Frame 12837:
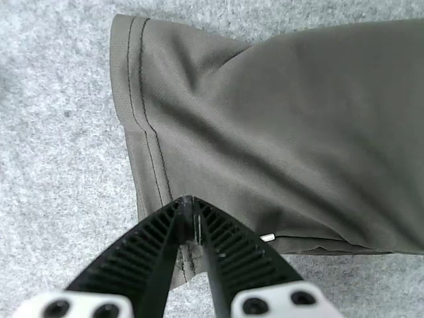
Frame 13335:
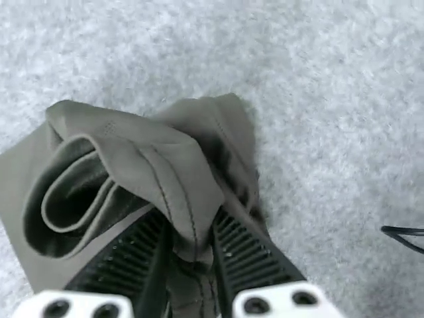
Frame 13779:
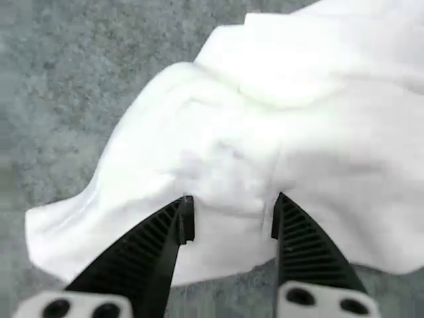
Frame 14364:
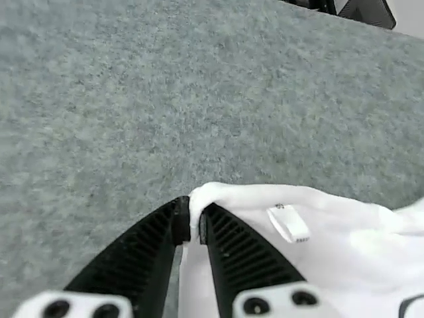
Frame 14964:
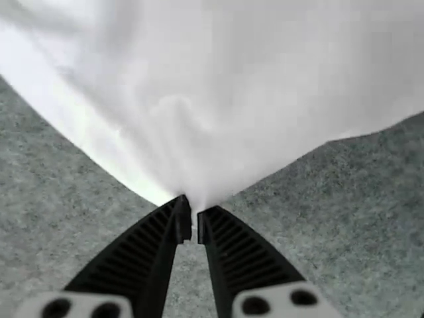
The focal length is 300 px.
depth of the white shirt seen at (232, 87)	12.7 centimeters
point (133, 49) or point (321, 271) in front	Point (133, 49)
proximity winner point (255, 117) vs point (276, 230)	Point (255, 117)
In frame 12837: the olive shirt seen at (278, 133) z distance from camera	17.9 centimeters
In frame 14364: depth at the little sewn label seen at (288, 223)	14.9 centimeters
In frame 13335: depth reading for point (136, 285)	8.2 centimeters
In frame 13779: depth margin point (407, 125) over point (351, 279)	3.1 centimeters
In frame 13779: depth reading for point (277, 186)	12.6 centimeters
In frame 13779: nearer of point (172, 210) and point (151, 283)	Point (151, 283)
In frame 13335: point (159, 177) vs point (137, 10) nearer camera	Point (159, 177)
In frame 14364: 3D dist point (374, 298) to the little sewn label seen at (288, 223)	6.3 centimeters
